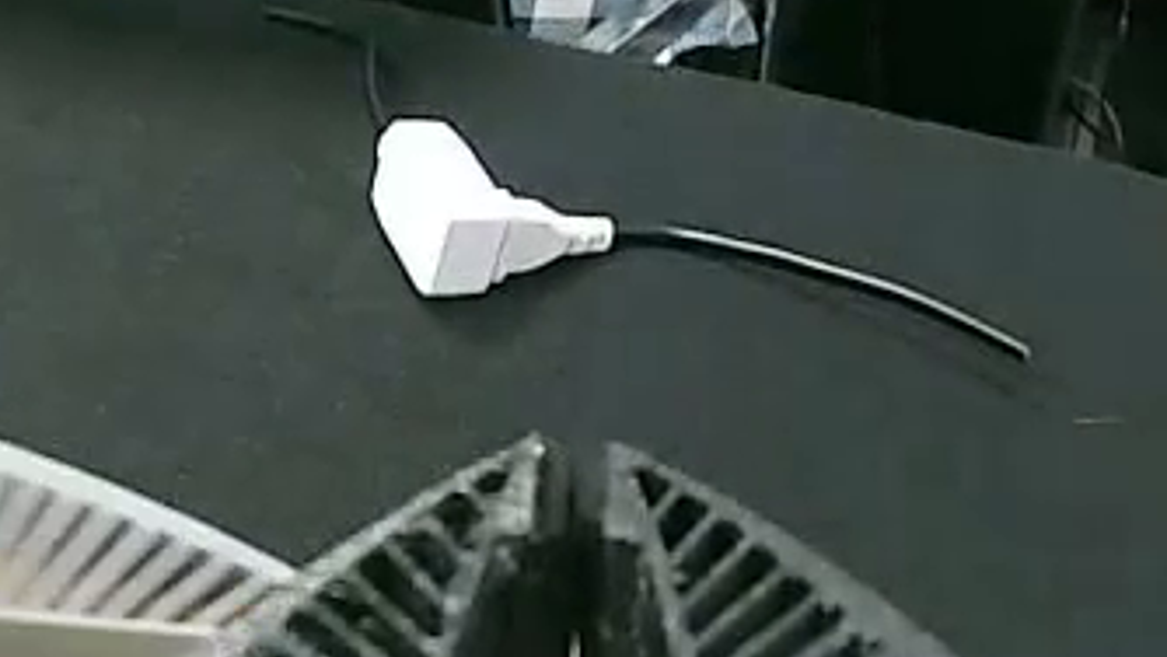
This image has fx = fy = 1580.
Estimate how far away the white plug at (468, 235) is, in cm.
41.4
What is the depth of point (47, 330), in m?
0.379
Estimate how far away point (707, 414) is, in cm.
37.2
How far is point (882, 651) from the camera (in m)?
0.101
